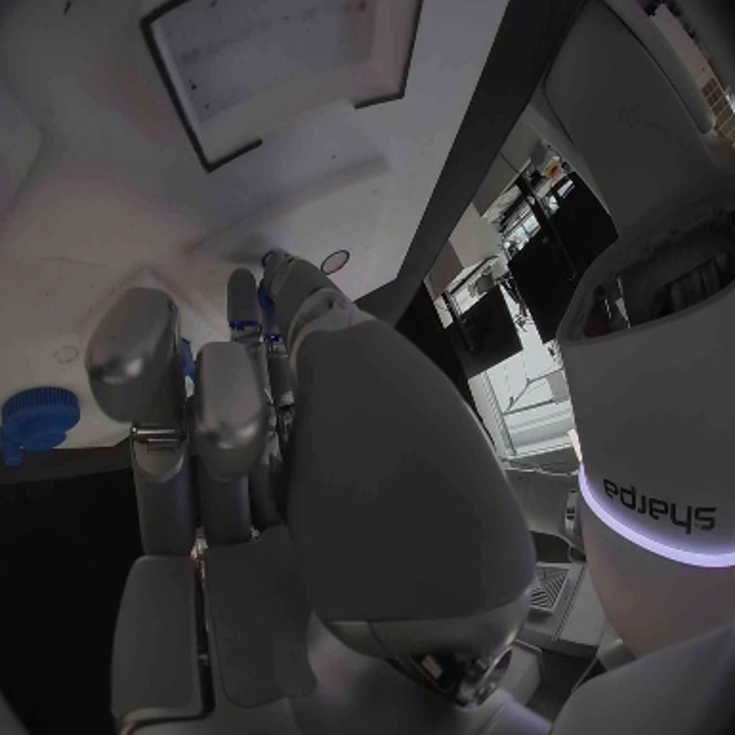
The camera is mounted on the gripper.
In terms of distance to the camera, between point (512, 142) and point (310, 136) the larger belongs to point (512, 142).
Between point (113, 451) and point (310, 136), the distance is 370 mm.
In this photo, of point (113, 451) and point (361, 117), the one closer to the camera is point (361, 117).
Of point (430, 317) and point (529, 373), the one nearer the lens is point (430, 317).
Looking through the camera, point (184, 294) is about 113 mm away.
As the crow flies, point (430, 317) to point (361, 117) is 1587 mm.
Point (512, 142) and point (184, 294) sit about 1134 mm from each other.
